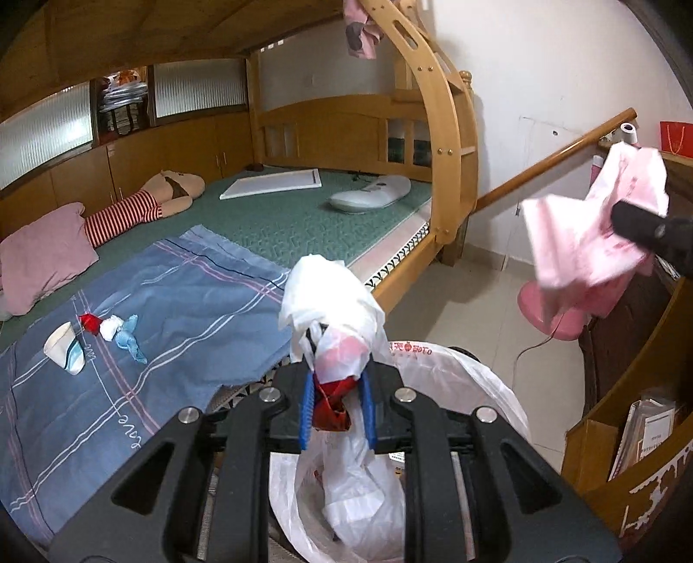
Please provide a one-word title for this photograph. Bedroom
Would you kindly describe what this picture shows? A black gripper holds a bundle of white and red material over a container lined with a white bag, beside a wooden bed on which a pillow, a stuffed toy and several small items are lying.
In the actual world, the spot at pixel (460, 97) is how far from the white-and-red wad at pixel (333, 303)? 114.3 cm.
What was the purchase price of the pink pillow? The price of the pillow cannot be determined from the photograph.
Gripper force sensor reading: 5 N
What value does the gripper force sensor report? 5 N
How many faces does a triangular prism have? Five faces
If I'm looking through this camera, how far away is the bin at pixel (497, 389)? 25.3 cm.
